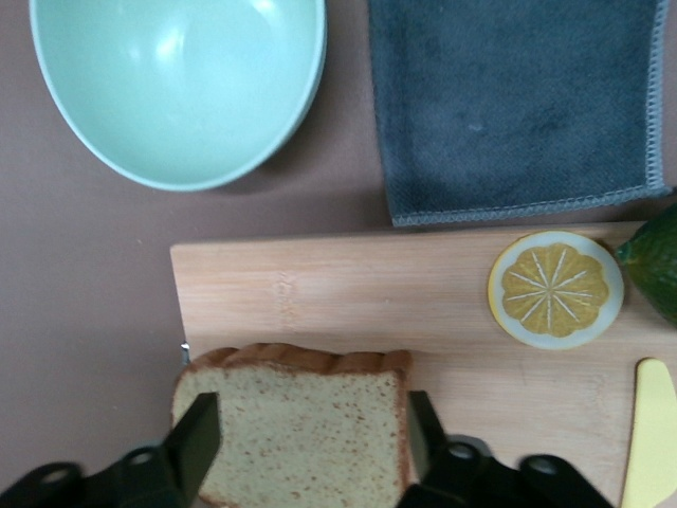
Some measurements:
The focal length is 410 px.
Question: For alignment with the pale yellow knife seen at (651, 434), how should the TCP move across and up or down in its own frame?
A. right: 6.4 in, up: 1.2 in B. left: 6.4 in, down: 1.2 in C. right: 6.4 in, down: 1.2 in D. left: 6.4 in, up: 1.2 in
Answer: C

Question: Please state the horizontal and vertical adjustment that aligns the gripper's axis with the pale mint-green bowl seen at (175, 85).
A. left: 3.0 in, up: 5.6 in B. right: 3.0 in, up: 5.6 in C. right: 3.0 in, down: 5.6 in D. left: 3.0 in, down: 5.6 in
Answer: A

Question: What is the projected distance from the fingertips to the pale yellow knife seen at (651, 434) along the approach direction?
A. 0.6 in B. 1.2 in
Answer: B

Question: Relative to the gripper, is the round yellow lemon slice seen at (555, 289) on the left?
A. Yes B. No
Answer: B

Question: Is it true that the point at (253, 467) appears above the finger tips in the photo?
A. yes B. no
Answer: B

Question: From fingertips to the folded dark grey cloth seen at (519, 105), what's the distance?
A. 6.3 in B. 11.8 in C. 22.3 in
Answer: A

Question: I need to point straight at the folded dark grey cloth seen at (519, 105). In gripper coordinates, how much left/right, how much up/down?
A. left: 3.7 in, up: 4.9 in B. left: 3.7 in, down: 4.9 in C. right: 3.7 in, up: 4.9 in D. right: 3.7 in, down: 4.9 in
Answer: C

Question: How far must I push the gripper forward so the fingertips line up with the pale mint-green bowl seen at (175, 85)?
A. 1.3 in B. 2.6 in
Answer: B

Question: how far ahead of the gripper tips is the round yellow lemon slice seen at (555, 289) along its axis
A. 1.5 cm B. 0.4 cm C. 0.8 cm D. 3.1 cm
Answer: D

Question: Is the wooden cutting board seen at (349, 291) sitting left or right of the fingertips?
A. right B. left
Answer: A

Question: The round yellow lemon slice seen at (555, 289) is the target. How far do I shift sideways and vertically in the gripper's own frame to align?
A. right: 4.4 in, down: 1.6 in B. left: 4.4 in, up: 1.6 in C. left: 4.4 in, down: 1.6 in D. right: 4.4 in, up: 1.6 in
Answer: D

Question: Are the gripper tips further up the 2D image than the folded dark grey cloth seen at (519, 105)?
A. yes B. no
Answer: B

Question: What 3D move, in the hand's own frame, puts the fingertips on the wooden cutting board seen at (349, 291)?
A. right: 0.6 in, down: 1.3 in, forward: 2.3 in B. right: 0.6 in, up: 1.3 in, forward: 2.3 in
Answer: B

